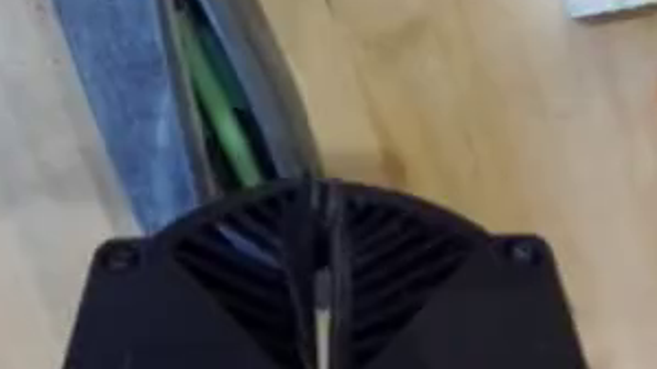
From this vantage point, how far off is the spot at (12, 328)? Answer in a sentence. The photo places the spot at (12, 328) at a depth of 14.4 inches.
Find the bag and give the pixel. (99, 18)
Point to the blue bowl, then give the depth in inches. I don't see any blue bowl in this image.
